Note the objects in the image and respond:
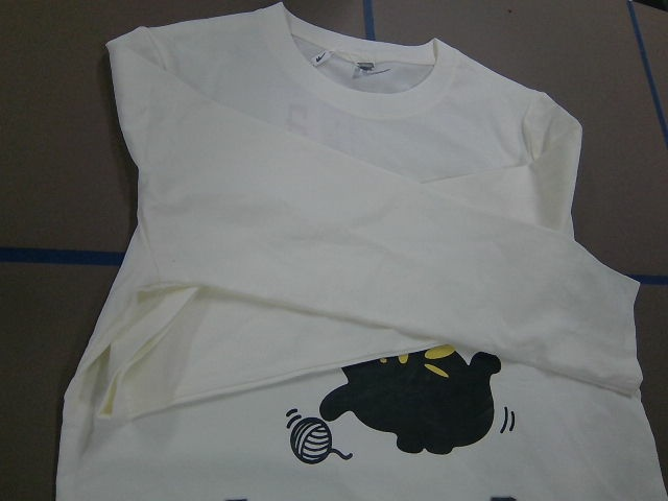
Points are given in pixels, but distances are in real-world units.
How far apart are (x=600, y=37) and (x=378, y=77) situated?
350mm

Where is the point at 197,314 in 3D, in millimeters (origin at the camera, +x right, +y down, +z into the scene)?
(-97, 44, 346)

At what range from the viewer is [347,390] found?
0.368 metres

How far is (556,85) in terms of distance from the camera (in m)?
0.562

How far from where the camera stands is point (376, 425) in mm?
367

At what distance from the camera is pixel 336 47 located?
46.6cm

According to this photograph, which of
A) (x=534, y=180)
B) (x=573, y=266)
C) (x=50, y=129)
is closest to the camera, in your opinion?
(x=50, y=129)

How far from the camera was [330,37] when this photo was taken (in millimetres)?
468

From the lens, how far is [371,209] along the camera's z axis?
1.384 feet

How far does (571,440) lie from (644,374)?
0.121m

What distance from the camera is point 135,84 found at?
15.14 inches

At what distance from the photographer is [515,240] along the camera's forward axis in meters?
0.459

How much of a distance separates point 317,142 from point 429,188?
4.40 inches

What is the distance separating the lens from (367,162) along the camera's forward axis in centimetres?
43.8

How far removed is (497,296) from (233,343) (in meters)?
0.236

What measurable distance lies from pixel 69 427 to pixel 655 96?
2.395 feet

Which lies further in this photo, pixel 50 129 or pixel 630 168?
pixel 630 168

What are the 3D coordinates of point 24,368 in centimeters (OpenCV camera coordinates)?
(-19.4, 7.2, 30.3)

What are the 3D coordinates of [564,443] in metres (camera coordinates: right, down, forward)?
(0.198, 0.164, 0.417)

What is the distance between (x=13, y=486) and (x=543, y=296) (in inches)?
16.81

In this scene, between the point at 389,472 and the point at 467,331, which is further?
the point at 467,331

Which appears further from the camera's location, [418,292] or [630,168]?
[630,168]

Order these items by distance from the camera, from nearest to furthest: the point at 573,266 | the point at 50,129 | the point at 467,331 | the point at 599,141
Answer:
the point at 50,129
the point at 467,331
the point at 573,266
the point at 599,141
